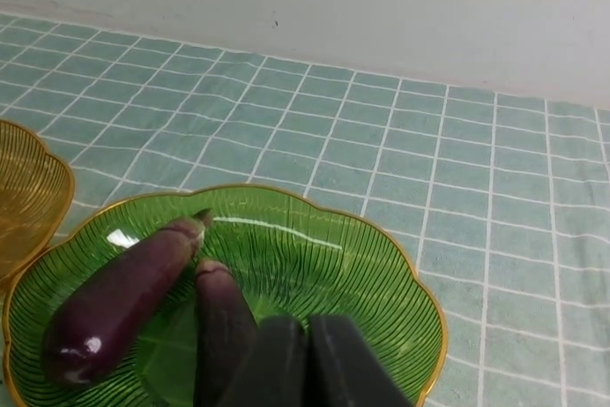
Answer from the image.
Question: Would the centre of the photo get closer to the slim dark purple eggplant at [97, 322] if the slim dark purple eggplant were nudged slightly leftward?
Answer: no

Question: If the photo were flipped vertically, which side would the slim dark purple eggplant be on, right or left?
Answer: left

